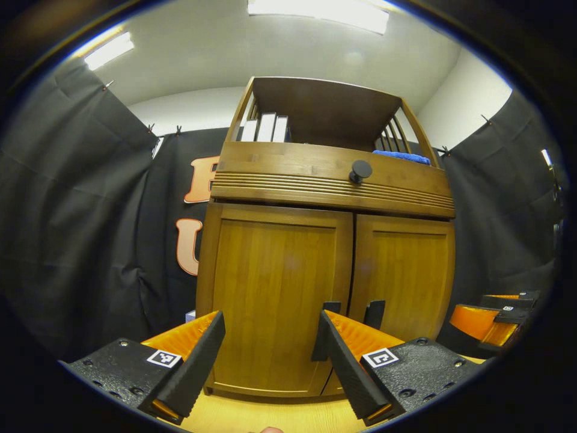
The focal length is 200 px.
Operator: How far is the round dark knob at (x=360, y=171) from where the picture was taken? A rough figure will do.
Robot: Somewhere near 13 inches.
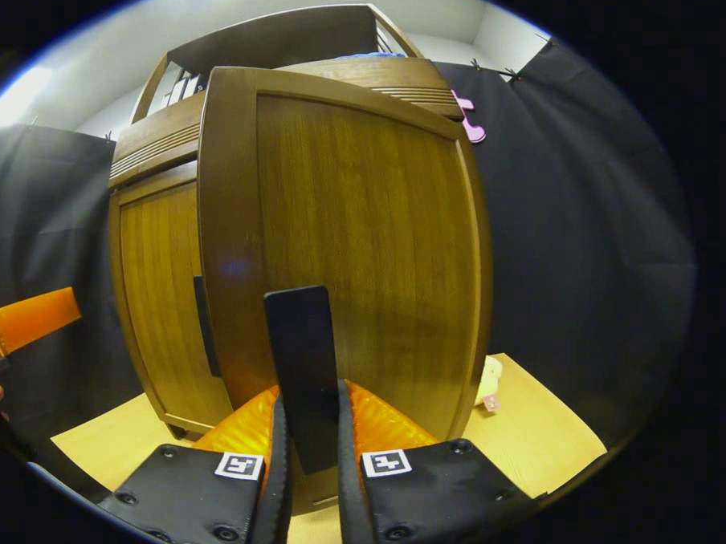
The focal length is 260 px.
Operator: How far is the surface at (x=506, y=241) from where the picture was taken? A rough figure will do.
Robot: Somewhere near 29 inches.
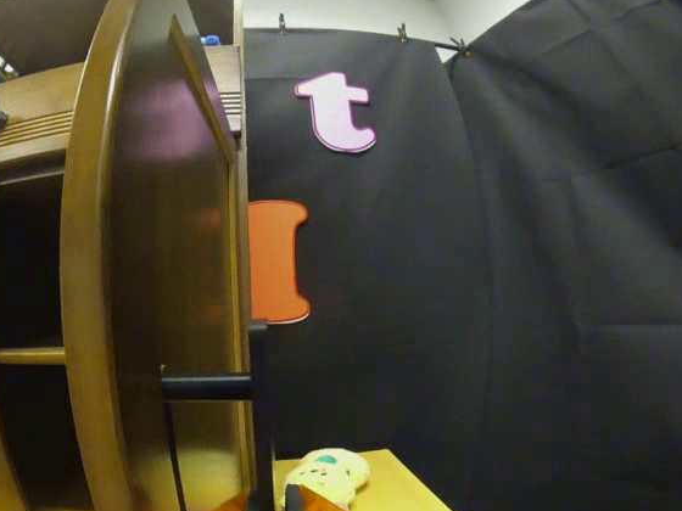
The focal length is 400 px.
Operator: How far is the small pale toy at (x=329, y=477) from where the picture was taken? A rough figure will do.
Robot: Somewhere near 21 inches.
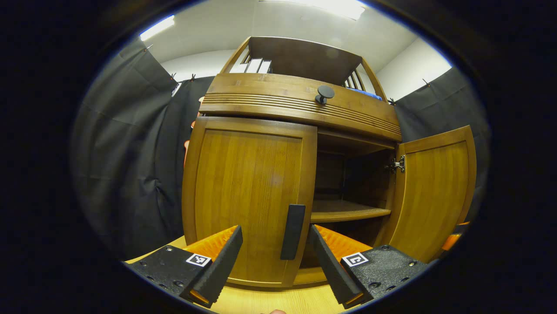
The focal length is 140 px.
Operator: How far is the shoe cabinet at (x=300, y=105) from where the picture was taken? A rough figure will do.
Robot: Somewhere near 11 inches.
